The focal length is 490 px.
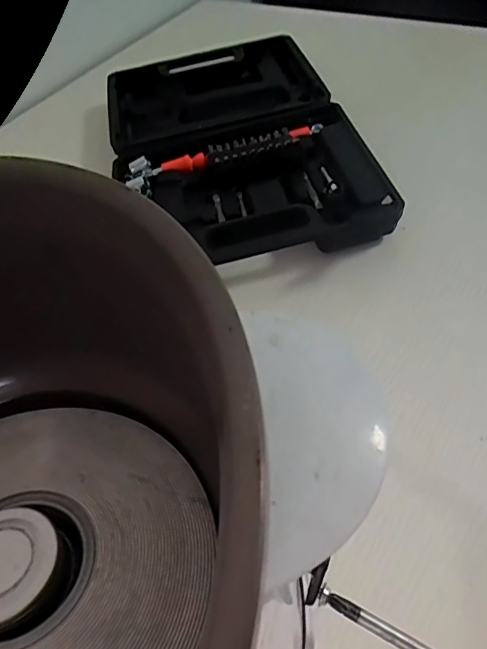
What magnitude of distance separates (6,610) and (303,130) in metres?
0.421

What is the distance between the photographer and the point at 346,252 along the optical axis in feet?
1.179

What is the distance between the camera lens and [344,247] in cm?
35.5

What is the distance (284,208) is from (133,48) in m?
0.499

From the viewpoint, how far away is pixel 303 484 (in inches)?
3.76

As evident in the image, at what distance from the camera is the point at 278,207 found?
1.229 ft

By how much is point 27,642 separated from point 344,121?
0.420 metres

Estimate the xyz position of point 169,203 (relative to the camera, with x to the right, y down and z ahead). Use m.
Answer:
(-0.064, -0.106, 0.424)

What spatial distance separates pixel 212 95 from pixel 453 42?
0.281 metres

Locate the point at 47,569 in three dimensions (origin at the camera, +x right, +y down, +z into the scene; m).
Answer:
(-0.059, 0.074, 0.146)

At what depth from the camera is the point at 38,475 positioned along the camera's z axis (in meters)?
0.176

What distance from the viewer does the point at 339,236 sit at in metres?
0.348

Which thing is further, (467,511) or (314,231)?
(314,231)

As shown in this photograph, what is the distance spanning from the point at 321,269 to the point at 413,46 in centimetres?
41.6

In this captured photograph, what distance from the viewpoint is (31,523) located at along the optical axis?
0.510 feet

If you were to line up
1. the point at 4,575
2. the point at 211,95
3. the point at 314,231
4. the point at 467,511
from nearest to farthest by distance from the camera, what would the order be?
1. the point at 4,575
2. the point at 467,511
3. the point at 314,231
4. the point at 211,95

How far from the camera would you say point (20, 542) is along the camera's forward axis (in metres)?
0.151

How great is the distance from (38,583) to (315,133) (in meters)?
0.405

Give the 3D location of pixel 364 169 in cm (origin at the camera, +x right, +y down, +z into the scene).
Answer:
(9.4, -12.1, 38.0)

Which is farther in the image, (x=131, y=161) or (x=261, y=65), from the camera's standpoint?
(x=261, y=65)

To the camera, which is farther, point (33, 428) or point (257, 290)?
point (257, 290)

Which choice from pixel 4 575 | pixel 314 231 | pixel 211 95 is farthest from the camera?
pixel 211 95

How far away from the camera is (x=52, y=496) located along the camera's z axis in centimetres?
17.0
